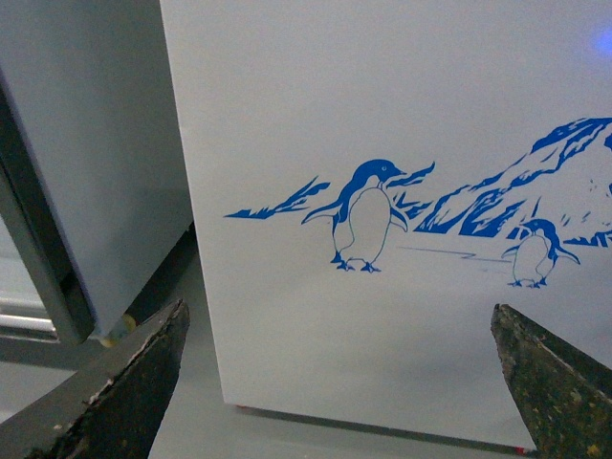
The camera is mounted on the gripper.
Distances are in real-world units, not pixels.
### Based on this photo, what's the distance between the spot at pixel [554, 119] and the spot at pixel [587, 240]?
approx. 11.8 centimetres

### How much distance separates the camera from the spot at pixel [564, 168]?
approx. 30.3 centimetres

### What distance separates the spot at pixel [256, 193] from the camera?
approx. 35.2 centimetres

### Give the 3D distance separating the spot at pixel [256, 193] and the spot at pixel [332, 337].
approx. 18.9 centimetres

### How far apart, point to point, are the spot at pixel [564, 168] and the spot at pixel [318, 198]?
approx. 20.1 centimetres

